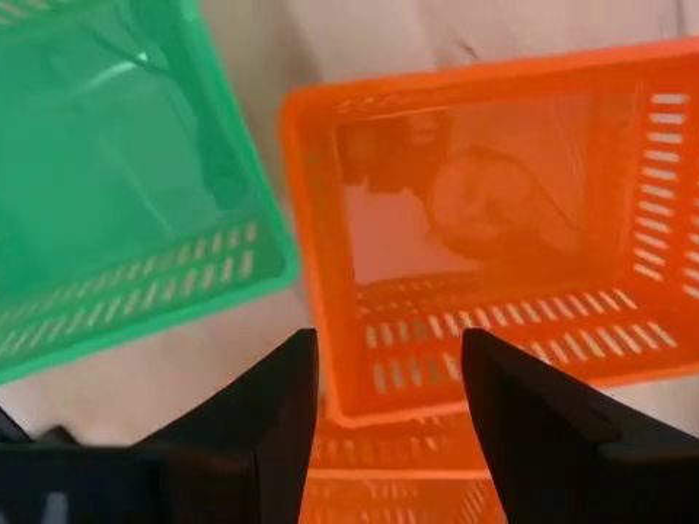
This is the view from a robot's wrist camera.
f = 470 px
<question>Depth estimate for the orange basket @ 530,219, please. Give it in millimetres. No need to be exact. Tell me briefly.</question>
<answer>About 199 millimetres.</answer>
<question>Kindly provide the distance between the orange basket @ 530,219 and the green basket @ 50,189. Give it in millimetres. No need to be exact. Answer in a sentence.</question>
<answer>It's about 193 millimetres.</answer>
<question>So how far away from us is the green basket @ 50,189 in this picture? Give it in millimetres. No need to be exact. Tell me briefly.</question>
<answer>Around 181 millimetres.</answer>
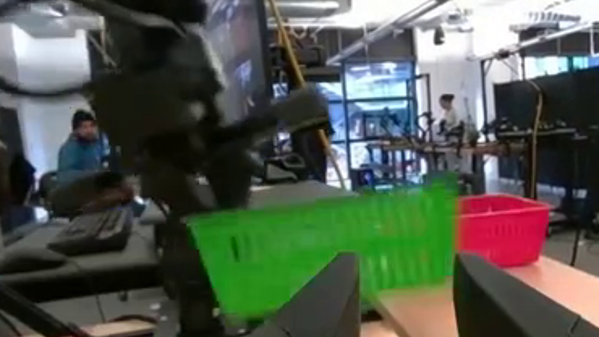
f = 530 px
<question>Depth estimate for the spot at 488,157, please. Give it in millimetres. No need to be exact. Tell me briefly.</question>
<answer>About 4860 millimetres.</answer>
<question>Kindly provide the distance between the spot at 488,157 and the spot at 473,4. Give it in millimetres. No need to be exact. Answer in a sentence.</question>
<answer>It's about 1552 millimetres.</answer>
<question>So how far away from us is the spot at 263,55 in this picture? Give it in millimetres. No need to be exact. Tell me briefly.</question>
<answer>Around 1034 millimetres.</answer>
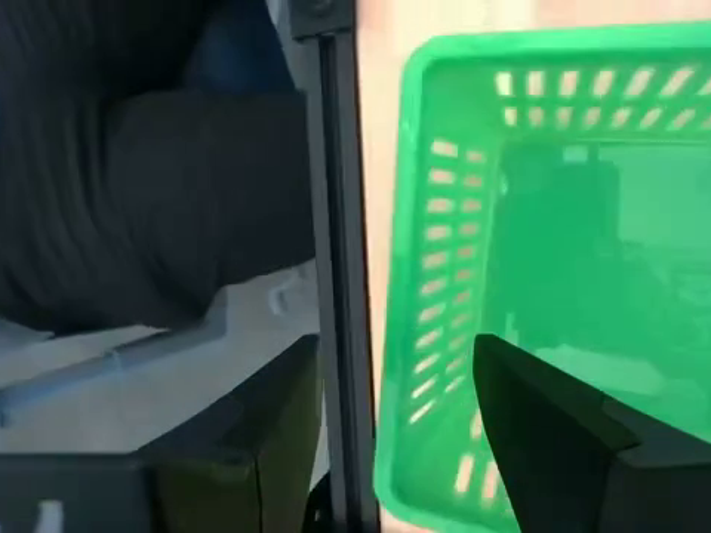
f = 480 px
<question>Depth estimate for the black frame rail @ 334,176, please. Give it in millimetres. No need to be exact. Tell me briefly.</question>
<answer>About 168 millimetres.</answer>
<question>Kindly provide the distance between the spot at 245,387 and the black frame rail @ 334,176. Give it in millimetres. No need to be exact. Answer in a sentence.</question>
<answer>It's about 105 millimetres.</answer>
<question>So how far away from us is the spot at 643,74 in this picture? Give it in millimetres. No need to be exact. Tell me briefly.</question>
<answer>Around 90 millimetres.</answer>
